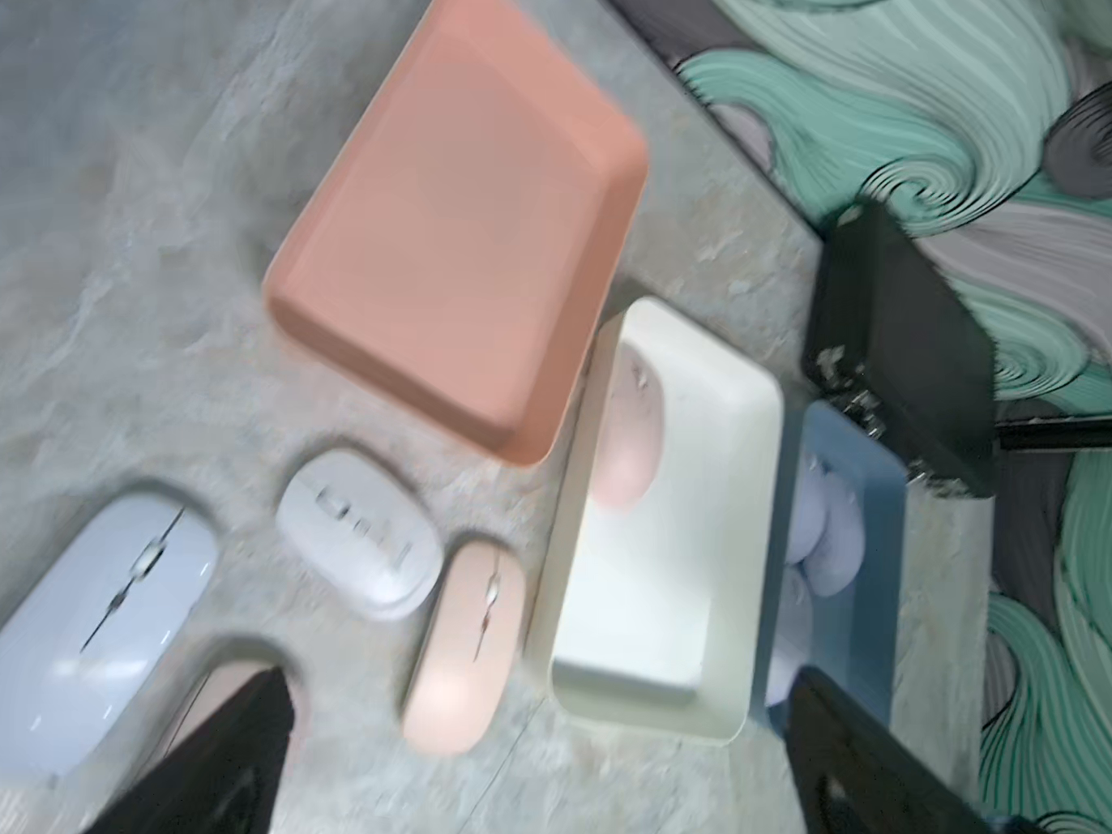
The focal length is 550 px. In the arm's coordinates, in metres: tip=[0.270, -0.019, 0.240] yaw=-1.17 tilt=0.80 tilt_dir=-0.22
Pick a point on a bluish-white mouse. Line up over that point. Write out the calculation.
Bluish-white mouse: pixel (57, 677)
Where the gripper would land: (318, 541)
Offset right in the image ≈ -0.099 m
Offset up in the image ≈ -0.043 m
Image right, in the arm's axes = (cos(yaw), sin(yaw)) = (cos(-1.17), sin(-1.17)) = (0.390, -0.921)
Image up, in the arm's axes = (-sin(yaw), cos(yaw)) = (0.921, 0.390)
Move = offset right × image right + offset up × image up = -0.099 × (0.390, -0.921) + (-0.043) × (0.921, 0.390) = (-0.078, 0.074) m
Target = tip + move = (0.270, -0.019) + (-0.078, 0.074) = (0.192, 0.055) m
Length of the move = √((-0.078)² + 0.074²) = 0.108 m
Lined up already (within 0.02 m)? 0.108 ≥ 0.02, so no
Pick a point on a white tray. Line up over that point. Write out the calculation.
White tray: pixel (640, 646)
Where the gripper would land: (318, 541)
Offset right in the image ≈ 0.239 m
Offset up in the image ≈ -0.090 m
Image right, in the arm's axes = (cos(yaw), sin(yaw)) = (cos(-1.17), sin(-1.17)) = (0.390, -0.921)
Image up, in the arm's axes = (-sin(yaw), cos(yaw)) = (0.921, 0.390)
Move = offset right × image right + offset up × image up = 0.239 × (0.390, -0.921) + (-0.090) × (0.921, 0.390) = (0.010, -0.255) m
Target = tip + move = (0.270, -0.019) + (0.010, -0.255) = (0.280, -0.274) m
Length of the move = √(0.010² + (-0.255)²) = 0.255 m
Lined up already (within 0.02 m)? 0.255 ≥ 0.02, so no
